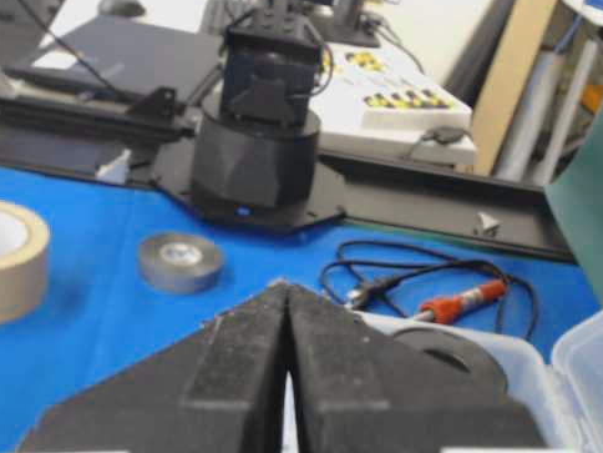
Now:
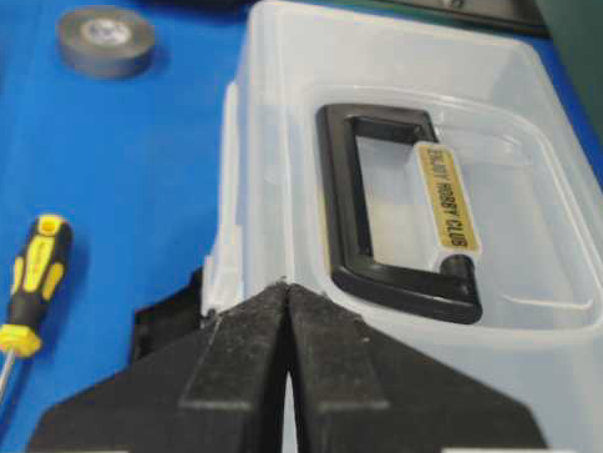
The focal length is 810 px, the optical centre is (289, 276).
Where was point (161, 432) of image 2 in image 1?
on the gripper
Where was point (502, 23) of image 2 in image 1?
[532, 250]
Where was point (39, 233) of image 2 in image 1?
hidden
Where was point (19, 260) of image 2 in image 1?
hidden
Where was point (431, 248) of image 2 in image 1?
hidden
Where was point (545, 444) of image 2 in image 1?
on the gripper
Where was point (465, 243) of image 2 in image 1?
hidden
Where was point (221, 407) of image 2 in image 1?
on the gripper
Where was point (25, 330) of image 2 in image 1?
out of view
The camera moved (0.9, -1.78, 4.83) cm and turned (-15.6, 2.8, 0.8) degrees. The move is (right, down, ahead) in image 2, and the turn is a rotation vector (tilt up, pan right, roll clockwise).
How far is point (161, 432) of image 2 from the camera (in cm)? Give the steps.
Same point in image 1: it moves with the camera, so can't triangulate
Estimated depth ≈ 9.2 cm
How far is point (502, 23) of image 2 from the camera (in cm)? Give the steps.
Same point in image 1: (532, 250)
Lens distortion: small
With the camera's turn undone = (532, 250) rotated by (15.6, -2.8, -0.8) degrees = (498, 20)
Disparity in x = 498 − 502 = -4 px, too small to triangulate
Estimated depth ≈ 74.2 cm
